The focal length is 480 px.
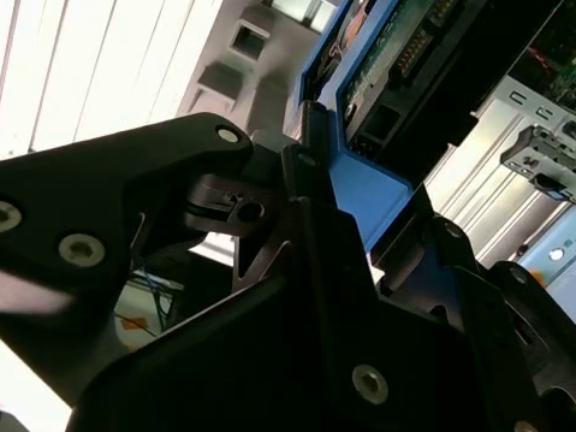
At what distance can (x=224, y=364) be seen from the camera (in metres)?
0.068

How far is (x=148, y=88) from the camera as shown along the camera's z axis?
0.476m

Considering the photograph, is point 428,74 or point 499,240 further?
point 499,240

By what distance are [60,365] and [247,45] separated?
0.381 meters

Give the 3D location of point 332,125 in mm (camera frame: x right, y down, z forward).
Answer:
(14, -28, 146)

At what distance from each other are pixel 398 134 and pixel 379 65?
24 mm

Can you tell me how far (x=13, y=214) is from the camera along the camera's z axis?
0.072 meters

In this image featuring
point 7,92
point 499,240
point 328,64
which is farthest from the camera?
point 499,240

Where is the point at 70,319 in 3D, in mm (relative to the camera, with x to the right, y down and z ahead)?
(-30, 14, 69)

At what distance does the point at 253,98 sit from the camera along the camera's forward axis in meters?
0.465

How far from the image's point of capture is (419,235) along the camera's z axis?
130 mm

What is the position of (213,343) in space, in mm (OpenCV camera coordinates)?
(-11, 18, 70)

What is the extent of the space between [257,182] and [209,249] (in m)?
0.493

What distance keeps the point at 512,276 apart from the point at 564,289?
52.6 centimetres

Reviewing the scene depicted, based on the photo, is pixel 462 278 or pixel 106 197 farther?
pixel 462 278

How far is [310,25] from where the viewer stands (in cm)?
42.9

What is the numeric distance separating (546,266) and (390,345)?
53.3cm

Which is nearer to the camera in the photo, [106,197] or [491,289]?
[106,197]

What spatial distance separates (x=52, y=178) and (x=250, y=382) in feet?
0.150

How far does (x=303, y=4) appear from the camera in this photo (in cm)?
41.9

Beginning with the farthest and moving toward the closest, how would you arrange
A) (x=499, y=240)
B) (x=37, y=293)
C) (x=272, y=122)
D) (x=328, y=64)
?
(x=499, y=240)
(x=272, y=122)
(x=328, y=64)
(x=37, y=293)

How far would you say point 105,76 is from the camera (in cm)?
47.1

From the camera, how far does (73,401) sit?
6.5 cm
